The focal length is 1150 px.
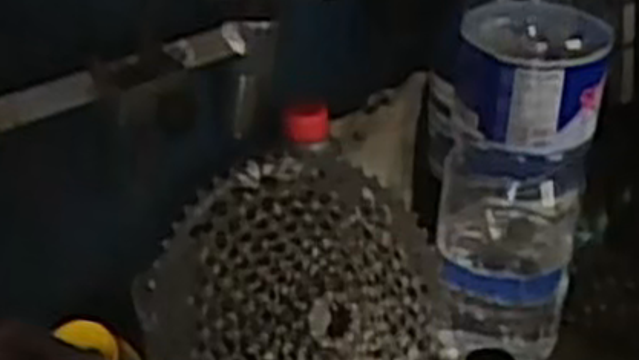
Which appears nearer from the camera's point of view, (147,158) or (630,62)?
(147,158)

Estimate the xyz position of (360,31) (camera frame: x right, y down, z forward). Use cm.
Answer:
(2.7, -9.7, 76.1)

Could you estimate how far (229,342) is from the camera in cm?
68.2

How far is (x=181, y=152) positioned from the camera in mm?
659

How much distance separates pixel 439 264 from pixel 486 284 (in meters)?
0.043

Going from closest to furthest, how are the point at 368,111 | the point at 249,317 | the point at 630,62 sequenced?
1. the point at 249,317
2. the point at 368,111
3. the point at 630,62

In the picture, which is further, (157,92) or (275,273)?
(275,273)

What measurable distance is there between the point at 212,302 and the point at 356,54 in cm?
20.3

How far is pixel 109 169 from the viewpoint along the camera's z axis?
0.676 m

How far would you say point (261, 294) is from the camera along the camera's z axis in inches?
26.92

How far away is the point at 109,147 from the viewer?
658 mm

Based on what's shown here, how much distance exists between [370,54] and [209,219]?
0.175 meters

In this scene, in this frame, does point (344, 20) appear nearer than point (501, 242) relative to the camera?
Yes

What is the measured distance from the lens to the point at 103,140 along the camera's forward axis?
0.651 metres

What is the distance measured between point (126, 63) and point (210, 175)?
0.318 feet

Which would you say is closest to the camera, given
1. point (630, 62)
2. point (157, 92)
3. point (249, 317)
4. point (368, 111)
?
point (157, 92)

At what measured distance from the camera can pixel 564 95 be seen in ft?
2.236

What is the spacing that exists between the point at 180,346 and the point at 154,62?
0.171 m

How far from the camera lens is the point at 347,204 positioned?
2.415 feet

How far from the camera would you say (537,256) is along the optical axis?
0.820 metres

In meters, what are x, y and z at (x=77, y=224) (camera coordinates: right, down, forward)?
(-0.155, 0.028, 0.728)

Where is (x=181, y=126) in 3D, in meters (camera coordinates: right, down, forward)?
(-0.076, -0.030, 0.633)

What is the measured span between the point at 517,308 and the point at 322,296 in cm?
20.0
